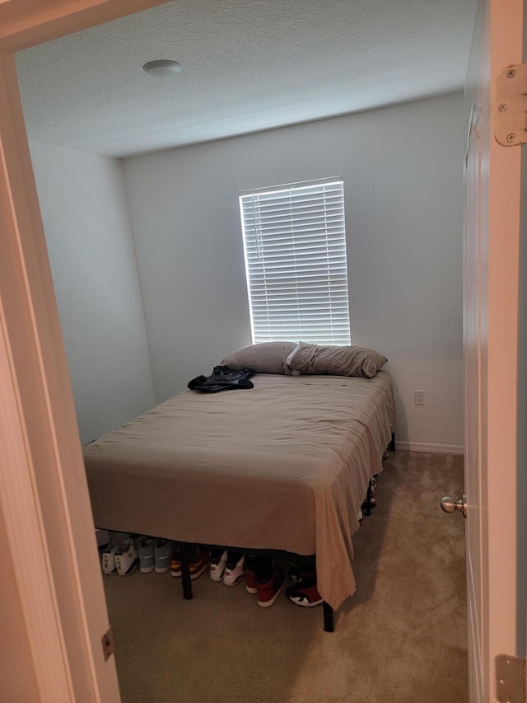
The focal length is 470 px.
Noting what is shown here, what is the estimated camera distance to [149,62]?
86.7 inches

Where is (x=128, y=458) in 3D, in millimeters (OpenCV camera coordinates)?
(-659, 524, 2309)

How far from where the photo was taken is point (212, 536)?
6.92ft

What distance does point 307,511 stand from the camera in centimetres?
191

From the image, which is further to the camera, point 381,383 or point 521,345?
point 381,383

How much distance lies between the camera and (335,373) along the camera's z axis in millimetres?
3484

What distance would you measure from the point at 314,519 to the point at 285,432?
0.63m

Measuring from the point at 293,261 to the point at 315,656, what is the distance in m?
2.80

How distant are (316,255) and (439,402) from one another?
1.48 m

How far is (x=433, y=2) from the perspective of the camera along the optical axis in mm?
1885

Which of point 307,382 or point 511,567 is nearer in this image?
point 511,567

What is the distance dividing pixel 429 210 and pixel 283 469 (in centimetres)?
230

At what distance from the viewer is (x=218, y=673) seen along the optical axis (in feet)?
5.98

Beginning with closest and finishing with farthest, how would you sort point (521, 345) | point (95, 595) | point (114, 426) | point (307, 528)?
point (521, 345), point (95, 595), point (307, 528), point (114, 426)

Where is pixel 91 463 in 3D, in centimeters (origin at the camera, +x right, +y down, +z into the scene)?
(-85, 55, 233)

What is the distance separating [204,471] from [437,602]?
1186 millimetres

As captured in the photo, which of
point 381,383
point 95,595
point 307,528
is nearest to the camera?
point 95,595

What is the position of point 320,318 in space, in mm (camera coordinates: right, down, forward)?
(471, -271, 3877)

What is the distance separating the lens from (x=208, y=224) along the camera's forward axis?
13.3ft

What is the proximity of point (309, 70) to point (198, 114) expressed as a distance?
0.88 meters

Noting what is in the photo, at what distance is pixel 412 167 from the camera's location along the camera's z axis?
3.36m

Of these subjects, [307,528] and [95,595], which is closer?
[95,595]

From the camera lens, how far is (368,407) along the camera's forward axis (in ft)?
9.31
